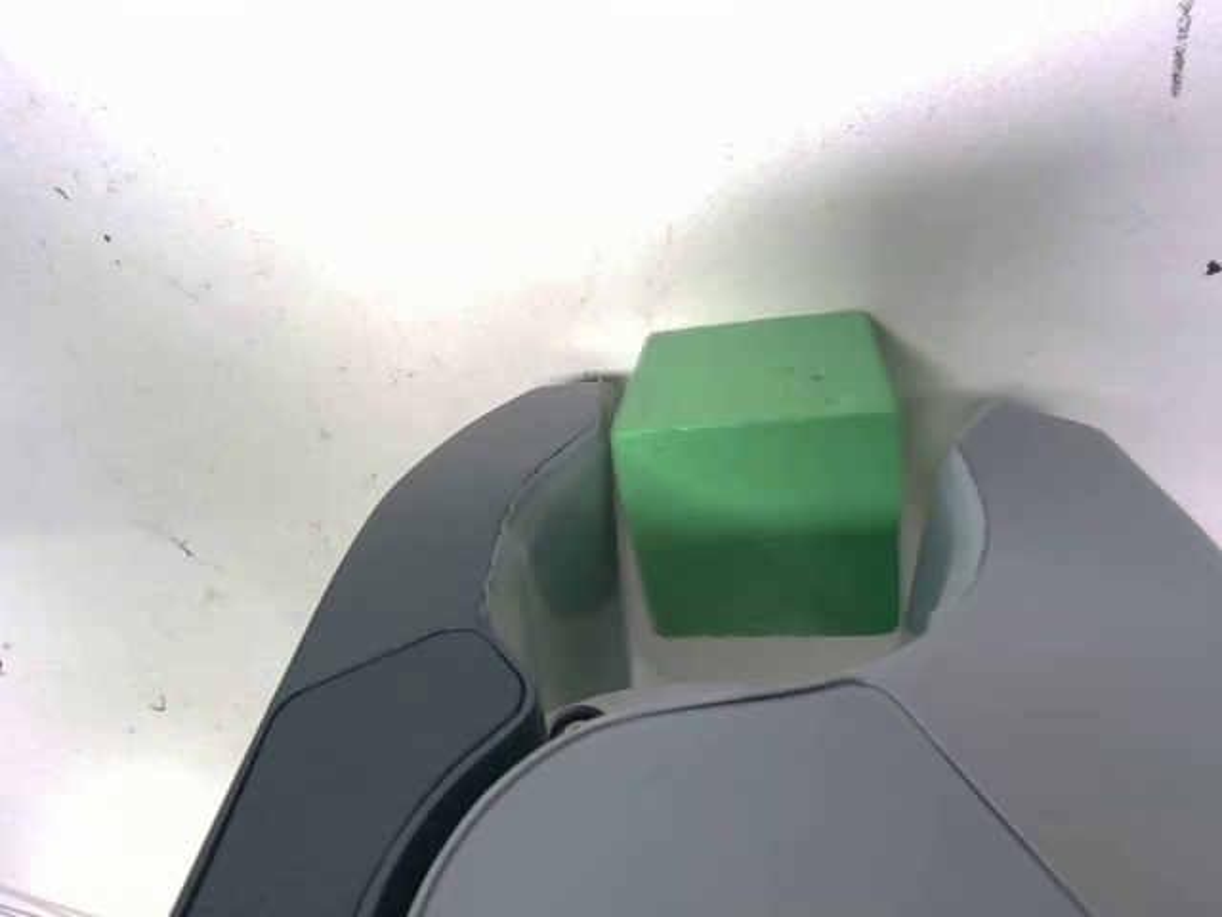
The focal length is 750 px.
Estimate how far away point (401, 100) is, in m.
0.13
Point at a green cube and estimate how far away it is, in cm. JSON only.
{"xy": [762, 480], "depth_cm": 10.3}
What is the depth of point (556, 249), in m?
0.14
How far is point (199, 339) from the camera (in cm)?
16.1
